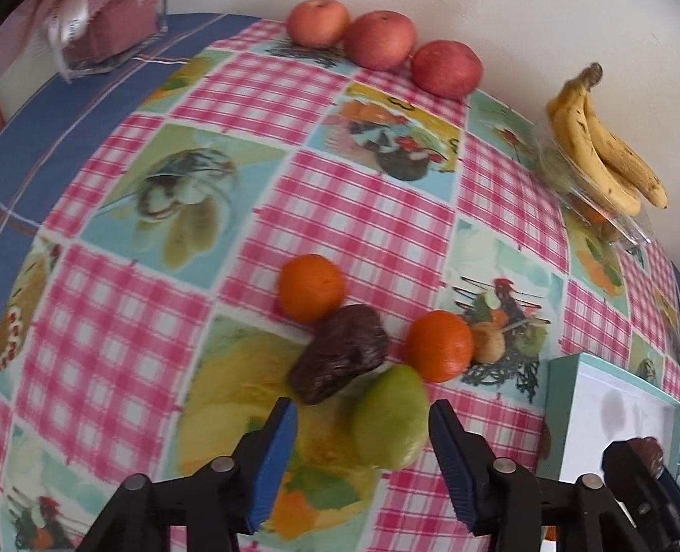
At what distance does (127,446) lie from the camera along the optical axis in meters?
0.12

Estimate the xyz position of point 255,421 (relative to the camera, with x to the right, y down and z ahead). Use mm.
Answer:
(-44, 73, 142)

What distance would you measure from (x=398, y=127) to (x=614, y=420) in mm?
337

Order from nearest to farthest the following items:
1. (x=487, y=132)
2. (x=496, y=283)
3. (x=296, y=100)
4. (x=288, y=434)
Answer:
1. (x=288, y=434)
2. (x=496, y=283)
3. (x=296, y=100)
4. (x=487, y=132)

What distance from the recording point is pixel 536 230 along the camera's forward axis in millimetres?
234

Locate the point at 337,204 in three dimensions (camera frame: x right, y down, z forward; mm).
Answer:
(-2, -47, 202)

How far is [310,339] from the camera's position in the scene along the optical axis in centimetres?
16.5

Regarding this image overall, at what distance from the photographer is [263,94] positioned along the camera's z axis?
232 mm

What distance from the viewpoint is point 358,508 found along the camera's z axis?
132mm

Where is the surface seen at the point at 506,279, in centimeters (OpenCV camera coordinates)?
(12.3, 0.0, 20.8)

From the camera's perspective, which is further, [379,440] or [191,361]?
[191,361]

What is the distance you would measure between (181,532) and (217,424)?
0.229 feet

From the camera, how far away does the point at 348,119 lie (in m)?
0.23

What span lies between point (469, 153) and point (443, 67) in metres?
0.10

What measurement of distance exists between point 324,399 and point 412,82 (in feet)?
1.10

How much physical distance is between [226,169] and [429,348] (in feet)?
0.57

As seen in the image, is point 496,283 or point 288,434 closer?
point 288,434

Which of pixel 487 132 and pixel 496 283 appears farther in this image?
pixel 487 132

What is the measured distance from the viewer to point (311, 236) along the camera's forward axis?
189 millimetres

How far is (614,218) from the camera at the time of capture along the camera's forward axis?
233mm

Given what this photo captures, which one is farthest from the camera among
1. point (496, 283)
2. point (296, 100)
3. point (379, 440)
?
point (296, 100)

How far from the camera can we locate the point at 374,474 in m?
0.14

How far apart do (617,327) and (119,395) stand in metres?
0.42
